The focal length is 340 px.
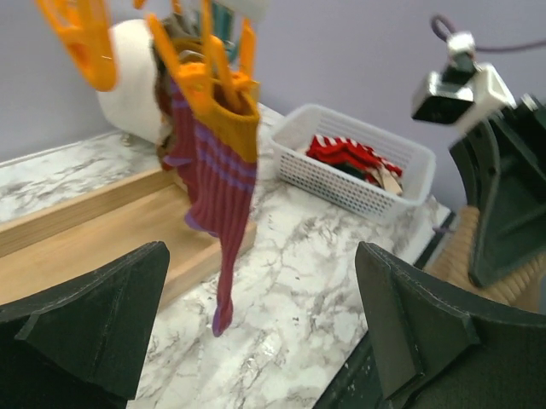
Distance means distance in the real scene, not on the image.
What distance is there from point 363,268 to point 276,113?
949 mm

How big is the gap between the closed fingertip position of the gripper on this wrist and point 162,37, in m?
0.12

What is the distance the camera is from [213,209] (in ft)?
1.09

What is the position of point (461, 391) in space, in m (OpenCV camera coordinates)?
(0.039, 0.039, 0.070)

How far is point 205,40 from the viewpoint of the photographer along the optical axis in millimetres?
180

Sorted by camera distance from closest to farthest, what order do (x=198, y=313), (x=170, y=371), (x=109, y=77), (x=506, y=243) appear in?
(x=109, y=77)
(x=506, y=243)
(x=170, y=371)
(x=198, y=313)

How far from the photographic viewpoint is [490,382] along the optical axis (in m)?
0.06

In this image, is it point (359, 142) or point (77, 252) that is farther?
point (359, 142)

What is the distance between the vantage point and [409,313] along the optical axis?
92 millimetres

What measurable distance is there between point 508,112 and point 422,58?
1.966 ft

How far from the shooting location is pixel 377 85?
2.762 ft

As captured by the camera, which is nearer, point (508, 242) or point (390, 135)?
point (508, 242)

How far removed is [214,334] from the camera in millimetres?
415

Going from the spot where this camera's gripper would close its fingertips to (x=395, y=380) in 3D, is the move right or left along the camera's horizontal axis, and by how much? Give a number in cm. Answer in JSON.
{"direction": "right", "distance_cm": 4.4}

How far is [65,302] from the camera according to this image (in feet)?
0.27

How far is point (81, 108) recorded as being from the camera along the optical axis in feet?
2.38

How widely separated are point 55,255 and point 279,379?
1.279 feet

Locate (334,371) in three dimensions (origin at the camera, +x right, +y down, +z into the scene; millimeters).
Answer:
(83, 230, 470)

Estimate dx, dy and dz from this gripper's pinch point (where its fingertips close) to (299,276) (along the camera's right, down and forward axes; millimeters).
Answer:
(47, 99, 433)

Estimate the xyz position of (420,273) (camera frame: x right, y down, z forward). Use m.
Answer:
(0.045, 0.020, 0.104)

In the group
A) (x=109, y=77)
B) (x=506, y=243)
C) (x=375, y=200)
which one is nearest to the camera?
(x=109, y=77)

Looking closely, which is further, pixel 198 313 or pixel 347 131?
pixel 347 131

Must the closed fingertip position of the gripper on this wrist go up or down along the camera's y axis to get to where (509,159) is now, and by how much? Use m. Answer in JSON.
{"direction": "up", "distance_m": 0.054}

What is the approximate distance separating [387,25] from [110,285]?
33.85 inches

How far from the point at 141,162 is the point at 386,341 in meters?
0.72

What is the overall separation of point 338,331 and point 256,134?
0.39 metres

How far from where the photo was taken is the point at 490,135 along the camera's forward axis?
239mm
